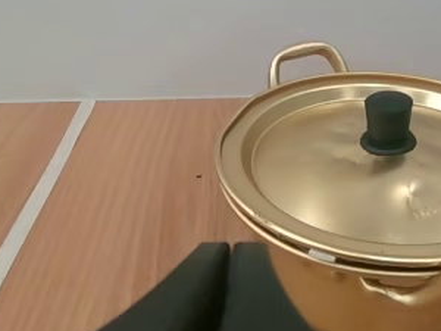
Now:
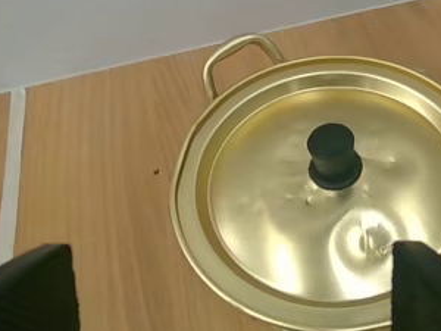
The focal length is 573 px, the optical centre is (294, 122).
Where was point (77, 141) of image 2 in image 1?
[129, 144]
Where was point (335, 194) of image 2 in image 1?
[385, 159]
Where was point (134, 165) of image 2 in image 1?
[179, 169]
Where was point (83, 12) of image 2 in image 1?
[169, 34]
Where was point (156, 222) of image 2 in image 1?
[188, 215]
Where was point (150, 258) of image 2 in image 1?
[173, 241]
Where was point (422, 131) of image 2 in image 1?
out of view
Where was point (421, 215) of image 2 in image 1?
out of view
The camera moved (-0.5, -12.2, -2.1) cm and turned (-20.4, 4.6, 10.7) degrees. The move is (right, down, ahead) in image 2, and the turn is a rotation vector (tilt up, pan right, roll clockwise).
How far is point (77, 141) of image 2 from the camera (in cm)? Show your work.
Match in image 1: (129, 144)
Lens distortion: small
Without the rotation = (129, 144) rotated by (20.4, -4.6, -10.7) degrees = (57, -29)
Disparity in y = -29 − 141 = -170 px
Pixels from centre = -29 − 122 = -151 px
Depth = (focal length × move down − pixels from centre × move ahead) ÷ disparity = (573 × (-12.2) − (-151) × (-2.1)) ÷ (-170) = (-6990.6 − 317.1) ÷ (-170) = -7307.7 ÷ (-170) = 43.0 cm
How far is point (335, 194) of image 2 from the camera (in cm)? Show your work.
Match in image 1: (385, 159)
Lens distortion: small
Without the rotation = (385, 159) rotated by (20.4, -4.6, -10.7) degrees = (327, -62)
Disparity in y = -62 − 194 = -256 px
Pixels from centre = -62 − 122 = -184 px
Depth = (focal length × move down − pixels from centre × move ahead) ÷ disparity = (573 × (-12.2) − (-184) × (-2.1)) ÷ (-256) = (-6990.6 − 386.4) ÷ (-256) = -7377 ÷ (-256) = 28.8 cm
